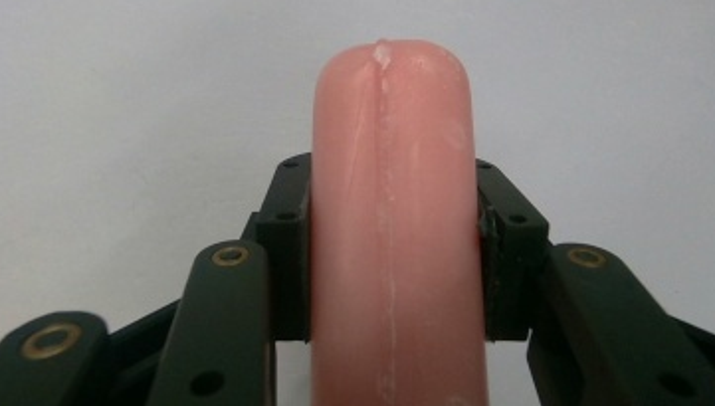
Question: Work out how far the glossy pink sausage at 395,230 is from the camera's viewpoint.
Answer: Roughly 77 millimetres.

Question: Which is closer to the camera if you compare the point at 300,86 and the point at 119,385?
Answer: The point at 119,385.

Question: Check: the point at 28,177 nearer than 300 millimetres to camera? Yes or no?
Answer: Yes.

Question: Please determine how far apart the point at 28,177 and the glossy pink sausage at 395,230 are.
Answer: Roughly 149 millimetres.

Question: How far is the point at 98,204 from where the picture was taken?
Answer: Roughly 154 millimetres.

